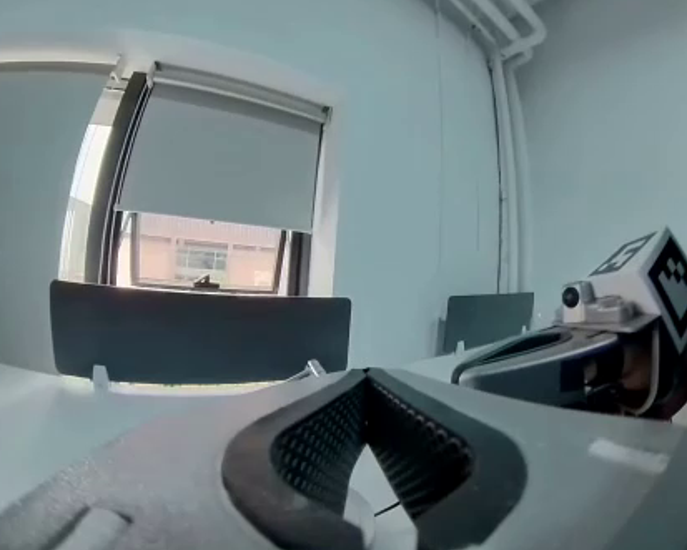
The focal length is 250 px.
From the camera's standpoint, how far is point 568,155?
1.098m

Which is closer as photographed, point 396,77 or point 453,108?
point 396,77

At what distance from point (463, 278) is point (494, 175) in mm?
721

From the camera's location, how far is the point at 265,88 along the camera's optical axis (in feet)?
2.745

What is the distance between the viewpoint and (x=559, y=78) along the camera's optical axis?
1.040 meters

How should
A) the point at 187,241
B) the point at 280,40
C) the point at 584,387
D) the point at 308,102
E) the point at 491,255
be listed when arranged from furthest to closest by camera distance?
the point at 491,255 → the point at 187,241 → the point at 308,102 → the point at 280,40 → the point at 584,387

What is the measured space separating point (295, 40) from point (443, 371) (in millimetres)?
1350

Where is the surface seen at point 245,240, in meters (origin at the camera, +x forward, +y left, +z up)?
(1.202, 0.486, 0.166)

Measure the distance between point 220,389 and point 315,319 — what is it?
0.319 m

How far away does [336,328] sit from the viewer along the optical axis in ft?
2.452

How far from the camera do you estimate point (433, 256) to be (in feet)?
3.444

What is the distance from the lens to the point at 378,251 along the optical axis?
2.987ft

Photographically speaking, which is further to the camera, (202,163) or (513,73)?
(513,73)

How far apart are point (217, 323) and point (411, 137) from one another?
1.023 meters

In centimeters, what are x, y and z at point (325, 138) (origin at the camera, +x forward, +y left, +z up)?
(98.0, 8.8, 58.0)

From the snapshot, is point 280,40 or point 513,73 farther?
point 513,73

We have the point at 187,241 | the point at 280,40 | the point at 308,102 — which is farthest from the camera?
the point at 187,241

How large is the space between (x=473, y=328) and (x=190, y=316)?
1.054 m

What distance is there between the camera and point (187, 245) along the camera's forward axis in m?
1.093

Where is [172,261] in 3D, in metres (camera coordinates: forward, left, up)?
(1.074, 0.803, 0.048)

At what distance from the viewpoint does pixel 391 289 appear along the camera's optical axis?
943 mm

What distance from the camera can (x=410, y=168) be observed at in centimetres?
97.4

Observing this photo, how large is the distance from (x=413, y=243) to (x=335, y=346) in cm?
52.3
